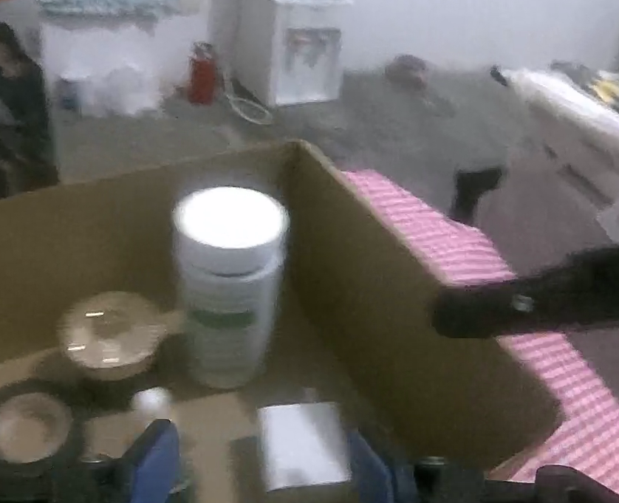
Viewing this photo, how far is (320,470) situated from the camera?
240 mm

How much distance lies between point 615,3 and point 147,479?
2.99m

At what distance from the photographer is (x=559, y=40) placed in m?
2.26

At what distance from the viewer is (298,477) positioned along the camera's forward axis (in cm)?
23.5

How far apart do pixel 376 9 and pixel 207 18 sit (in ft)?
1.97

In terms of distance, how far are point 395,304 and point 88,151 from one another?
123.6 centimetres

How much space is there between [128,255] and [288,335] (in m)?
0.11

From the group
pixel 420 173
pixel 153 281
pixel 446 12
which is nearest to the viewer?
pixel 153 281

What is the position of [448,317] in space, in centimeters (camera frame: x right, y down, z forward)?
(4.4, 2.0, 17.2)

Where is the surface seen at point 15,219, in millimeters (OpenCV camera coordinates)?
(-145, -18, 247)

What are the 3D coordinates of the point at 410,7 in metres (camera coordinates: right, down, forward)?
(0.371, -0.878, 1.837)

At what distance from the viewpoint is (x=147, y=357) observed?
26.6cm

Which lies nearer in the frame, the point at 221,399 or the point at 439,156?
the point at 221,399

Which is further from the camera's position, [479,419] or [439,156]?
[439,156]

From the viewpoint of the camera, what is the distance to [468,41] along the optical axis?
205.1 centimetres

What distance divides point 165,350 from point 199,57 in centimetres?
136.5

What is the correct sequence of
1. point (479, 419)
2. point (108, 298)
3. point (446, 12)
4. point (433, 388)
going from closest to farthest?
1. point (479, 419)
2. point (433, 388)
3. point (108, 298)
4. point (446, 12)

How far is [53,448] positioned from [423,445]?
0.19 m

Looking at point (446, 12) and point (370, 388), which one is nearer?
point (370, 388)

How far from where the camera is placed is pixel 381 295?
10.70 inches

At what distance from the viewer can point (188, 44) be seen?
158.0 cm

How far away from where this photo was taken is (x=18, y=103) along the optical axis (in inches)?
33.87

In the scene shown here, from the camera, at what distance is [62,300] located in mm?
288
